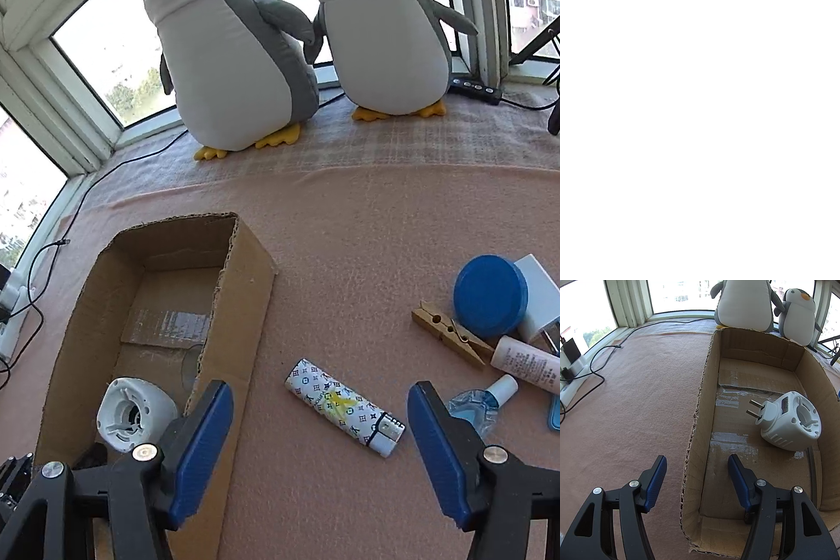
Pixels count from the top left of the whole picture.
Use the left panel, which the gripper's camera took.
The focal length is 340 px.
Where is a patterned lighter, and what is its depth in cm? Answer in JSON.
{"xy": [345, 406], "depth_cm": 19.4}
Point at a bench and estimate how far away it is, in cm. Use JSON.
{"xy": [373, 225], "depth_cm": 26.2}
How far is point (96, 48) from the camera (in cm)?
37.4
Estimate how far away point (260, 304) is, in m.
0.24
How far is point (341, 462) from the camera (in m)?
0.19
